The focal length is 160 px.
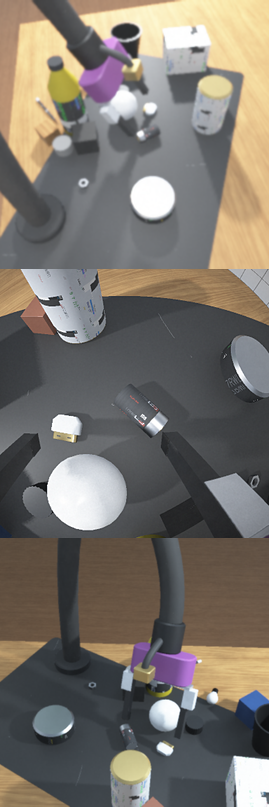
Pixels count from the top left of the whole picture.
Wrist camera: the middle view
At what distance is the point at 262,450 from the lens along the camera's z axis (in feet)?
0.536

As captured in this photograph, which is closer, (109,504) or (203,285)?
(109,504)

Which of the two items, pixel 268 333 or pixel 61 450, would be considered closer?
pixel 61 450

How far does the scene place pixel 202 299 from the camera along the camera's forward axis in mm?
217

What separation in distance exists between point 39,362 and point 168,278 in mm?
261

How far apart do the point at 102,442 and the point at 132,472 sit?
0.044m

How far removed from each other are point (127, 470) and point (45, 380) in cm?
14.1

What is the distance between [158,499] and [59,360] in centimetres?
19.8

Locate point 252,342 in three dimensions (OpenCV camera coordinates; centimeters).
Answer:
(15.8, -7.9, 15.9)

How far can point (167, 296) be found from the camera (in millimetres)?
212

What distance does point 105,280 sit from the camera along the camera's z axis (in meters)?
0.217

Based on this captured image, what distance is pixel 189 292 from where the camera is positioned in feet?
0.719

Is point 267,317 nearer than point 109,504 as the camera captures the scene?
No

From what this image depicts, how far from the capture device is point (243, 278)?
263 millimetres

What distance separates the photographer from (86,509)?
0.083 meters

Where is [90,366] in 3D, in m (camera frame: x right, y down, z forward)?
(-0.050, -0.043, 0.175)

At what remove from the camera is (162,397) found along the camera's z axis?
0.562 ft

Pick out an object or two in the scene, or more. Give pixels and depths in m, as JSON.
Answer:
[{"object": "can", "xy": [66, 286], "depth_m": 0.096}, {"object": "ball", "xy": [87, 491], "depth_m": 0.087}, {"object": "battery", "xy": [141, 410], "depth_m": 0.140}, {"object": "cap", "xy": [37, 500], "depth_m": 0.118}, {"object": "plug", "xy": [66, 428], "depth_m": 0.147}, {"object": "cube", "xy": [189, 531], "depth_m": 0.096}]
